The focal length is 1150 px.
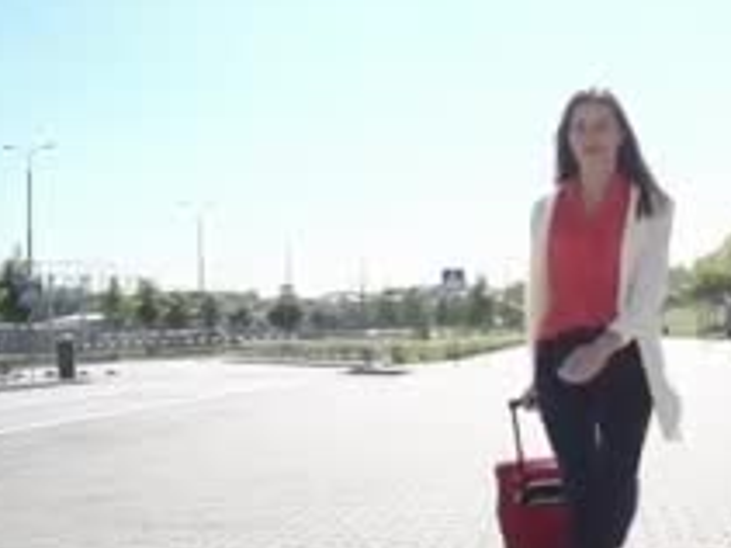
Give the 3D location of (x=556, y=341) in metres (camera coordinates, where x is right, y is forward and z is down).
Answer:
(0.70, 4.18, 0.25)

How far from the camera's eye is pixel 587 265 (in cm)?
417

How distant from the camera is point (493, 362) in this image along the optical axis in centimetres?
4680

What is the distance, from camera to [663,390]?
4.06 meters

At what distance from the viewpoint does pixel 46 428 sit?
19.6 meters

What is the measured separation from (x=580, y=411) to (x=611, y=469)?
0.24m

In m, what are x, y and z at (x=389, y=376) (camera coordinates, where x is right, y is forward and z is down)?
(0.90, 36.36, 3.12)

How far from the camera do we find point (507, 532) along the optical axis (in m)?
5.78

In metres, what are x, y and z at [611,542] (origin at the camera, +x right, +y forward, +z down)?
(0.89, 4.11, 0.97)

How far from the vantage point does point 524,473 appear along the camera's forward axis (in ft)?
18.9

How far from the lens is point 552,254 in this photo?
4.24 metres

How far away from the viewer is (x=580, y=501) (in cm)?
411

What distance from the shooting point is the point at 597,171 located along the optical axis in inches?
169
